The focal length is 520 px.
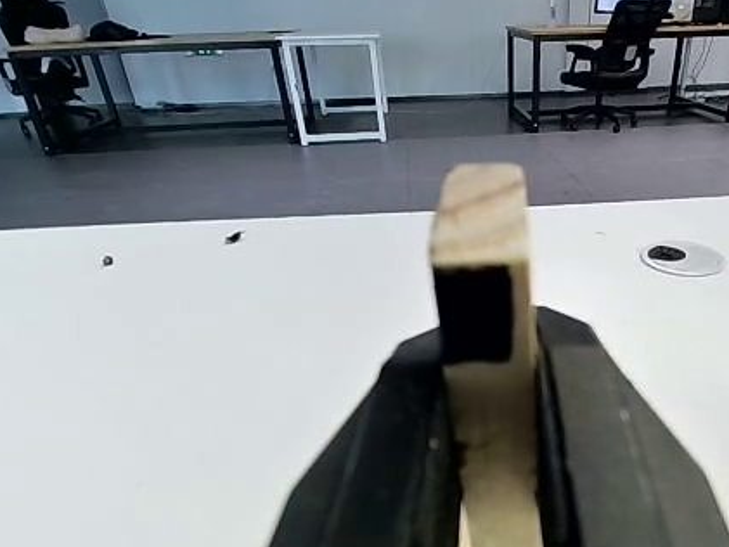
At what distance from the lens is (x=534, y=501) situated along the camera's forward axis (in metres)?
0.075

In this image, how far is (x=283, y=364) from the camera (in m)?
0.295

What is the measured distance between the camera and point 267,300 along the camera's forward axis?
0.359m

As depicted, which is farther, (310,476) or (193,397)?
(193,397)

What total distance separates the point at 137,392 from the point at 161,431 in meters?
0.038

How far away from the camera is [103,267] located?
42.8 cm

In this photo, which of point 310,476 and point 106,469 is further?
point 106,469

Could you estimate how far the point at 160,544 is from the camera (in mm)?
203

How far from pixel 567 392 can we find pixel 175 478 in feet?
0.691

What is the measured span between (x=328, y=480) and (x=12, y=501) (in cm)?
22.9

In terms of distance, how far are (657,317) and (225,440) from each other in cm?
24.5

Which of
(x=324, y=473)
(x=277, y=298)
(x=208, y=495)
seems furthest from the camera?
(x=277, y=298)

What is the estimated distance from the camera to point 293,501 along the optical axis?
62 millimetres

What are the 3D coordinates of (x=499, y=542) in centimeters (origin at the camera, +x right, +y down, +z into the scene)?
(2.2, 4.5, 8.2)

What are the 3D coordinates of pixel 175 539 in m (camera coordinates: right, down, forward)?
(-0.070, 0.100, 0.204)

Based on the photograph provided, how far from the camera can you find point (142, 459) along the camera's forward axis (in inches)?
9.57

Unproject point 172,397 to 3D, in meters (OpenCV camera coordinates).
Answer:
(-0.095, 0.063, 0.280)

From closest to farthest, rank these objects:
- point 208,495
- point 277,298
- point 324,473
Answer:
point 324,473
point 208,495
point 277,298

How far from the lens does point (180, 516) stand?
213 millimetres

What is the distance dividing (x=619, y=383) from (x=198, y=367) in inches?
10.55

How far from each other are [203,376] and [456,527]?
24.2cm

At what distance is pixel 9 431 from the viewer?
0.271 metres

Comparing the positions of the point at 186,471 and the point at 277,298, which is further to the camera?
the point at 277,298
